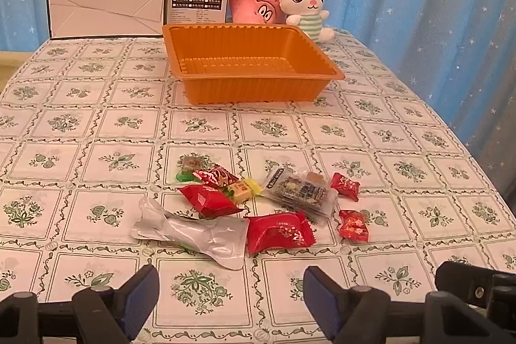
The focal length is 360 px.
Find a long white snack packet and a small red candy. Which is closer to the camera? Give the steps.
Long white snack packet: pixel (220, 238), depth ≈ 34.5 cm
Small red candy: pixel (345, 187), depth ≈ 41.6 cm
Compare the depths: 34.5 < 41.6
Closer: long white snack packet
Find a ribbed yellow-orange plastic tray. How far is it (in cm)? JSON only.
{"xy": [223, 64], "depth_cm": 64.4}
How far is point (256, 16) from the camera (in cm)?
73.8
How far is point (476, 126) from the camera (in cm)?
112.9
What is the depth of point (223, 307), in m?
0.30
